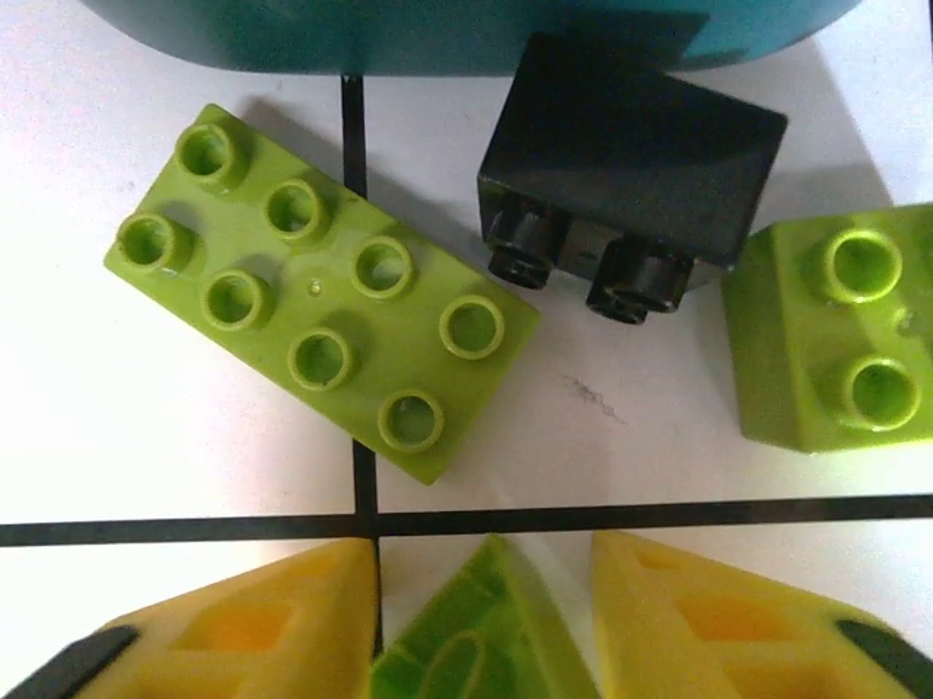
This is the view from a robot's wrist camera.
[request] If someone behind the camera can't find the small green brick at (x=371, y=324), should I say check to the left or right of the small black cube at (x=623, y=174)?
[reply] left
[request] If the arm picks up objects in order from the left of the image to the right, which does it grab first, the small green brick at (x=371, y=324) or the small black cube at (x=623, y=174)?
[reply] the small green brick
